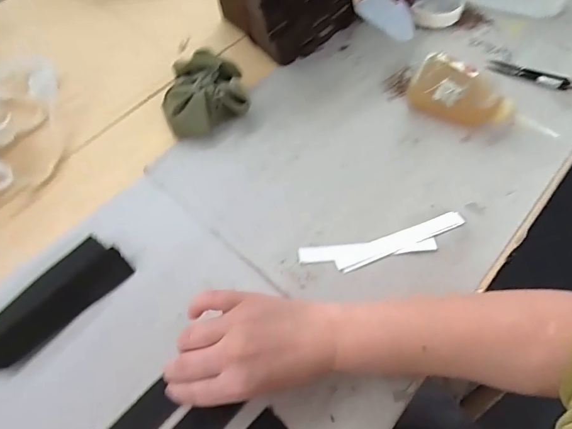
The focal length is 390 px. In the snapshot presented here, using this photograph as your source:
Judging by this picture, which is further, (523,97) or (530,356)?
(523,97)

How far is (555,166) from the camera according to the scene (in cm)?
44.3

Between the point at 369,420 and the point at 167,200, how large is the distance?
302mm

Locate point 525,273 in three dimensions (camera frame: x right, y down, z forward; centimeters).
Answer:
(63.5, 15.7, 103.5)

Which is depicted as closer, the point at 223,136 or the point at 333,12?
the point at 223,136

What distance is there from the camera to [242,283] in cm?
39.6

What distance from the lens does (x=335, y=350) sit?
0.986 ft

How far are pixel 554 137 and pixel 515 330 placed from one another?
0.283 m

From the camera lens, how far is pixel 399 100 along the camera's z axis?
20.24 inches

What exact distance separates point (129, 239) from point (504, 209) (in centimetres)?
40.3

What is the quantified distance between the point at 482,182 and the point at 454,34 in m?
0.259

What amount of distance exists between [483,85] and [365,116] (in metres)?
0.138

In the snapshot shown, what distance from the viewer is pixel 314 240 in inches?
16.52

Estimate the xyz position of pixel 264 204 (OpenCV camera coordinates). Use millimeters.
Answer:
(-24, -11, 441)

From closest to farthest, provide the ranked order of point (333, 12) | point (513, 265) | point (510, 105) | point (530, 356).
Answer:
point (530, 356)
point (510, 105)
point (333, 12)
point (513, 265)

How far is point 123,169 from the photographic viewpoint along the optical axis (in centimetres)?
46.6

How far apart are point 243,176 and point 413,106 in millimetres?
230

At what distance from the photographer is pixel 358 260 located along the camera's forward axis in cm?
40.6

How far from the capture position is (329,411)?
339 mm

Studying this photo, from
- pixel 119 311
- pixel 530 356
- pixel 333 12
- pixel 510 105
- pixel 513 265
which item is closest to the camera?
pixel 530 356

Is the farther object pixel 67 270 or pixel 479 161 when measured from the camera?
pixel 479 161

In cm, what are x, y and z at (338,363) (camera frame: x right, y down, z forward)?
(4.0, 11.3, 29.9)

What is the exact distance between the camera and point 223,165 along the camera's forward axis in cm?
46.5
